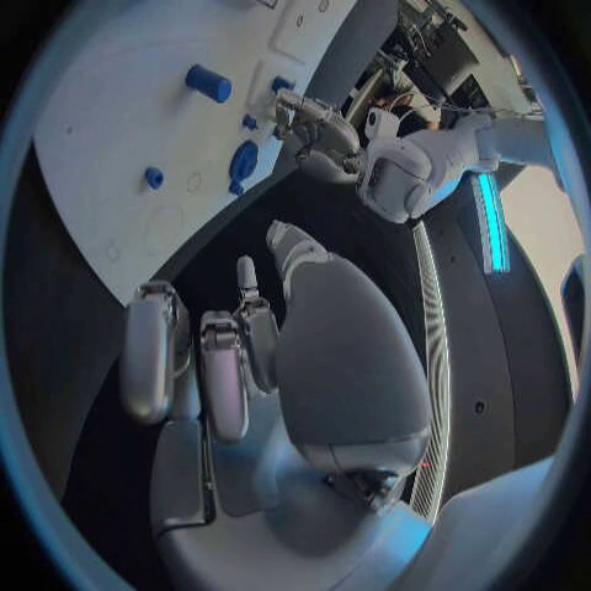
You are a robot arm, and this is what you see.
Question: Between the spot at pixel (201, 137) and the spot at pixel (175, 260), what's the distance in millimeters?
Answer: approx 178 mm

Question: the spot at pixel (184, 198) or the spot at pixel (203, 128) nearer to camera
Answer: The spot at pixel (203, 128), I think.

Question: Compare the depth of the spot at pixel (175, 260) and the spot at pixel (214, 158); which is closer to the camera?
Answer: The spot at pixel (214, 158) is the nearer one.

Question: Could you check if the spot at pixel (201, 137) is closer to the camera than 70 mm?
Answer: no

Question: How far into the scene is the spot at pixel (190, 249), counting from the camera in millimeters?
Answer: The spot at pixel (190, 249) sits about 279 mm away.

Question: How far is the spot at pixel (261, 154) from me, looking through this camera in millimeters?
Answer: Close to 277 mm.

